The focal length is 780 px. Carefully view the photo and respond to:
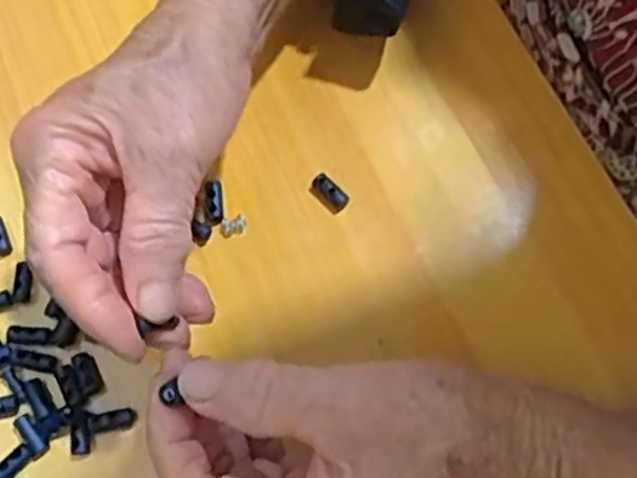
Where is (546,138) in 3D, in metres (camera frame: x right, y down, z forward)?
(0.107, -0.047, 0.369)

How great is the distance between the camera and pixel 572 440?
25.3 cm

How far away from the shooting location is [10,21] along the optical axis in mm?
397

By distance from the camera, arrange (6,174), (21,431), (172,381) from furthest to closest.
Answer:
(6,174) → (21,431) → (172,381)

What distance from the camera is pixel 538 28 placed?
1.242 feet

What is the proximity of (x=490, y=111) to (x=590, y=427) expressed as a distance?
168 mm

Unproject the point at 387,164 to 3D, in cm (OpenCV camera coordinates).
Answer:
(3.2, -3.5, 36.4)

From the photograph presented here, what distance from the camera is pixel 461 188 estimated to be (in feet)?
1.182

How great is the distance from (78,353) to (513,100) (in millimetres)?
233

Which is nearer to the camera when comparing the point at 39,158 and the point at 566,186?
the point at 39,158

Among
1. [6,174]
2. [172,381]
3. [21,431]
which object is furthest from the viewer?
[6,174]

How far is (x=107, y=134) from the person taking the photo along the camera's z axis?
0.877 ft

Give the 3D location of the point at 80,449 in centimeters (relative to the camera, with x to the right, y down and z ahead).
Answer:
(-10.0, 8.8, 32.4)

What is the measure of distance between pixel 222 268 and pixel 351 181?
0.072m

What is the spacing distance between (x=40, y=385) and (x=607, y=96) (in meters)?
0.282

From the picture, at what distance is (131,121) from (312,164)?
0.116 meters

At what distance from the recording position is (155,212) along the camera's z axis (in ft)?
0.864

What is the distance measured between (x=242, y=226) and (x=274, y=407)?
13.1cm

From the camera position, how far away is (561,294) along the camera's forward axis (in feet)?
1.128

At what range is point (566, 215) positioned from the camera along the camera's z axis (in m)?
0.355

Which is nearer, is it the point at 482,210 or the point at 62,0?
the point at 482,210

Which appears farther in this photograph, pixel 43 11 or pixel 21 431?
pixel 43 11

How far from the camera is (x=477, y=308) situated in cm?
34.5
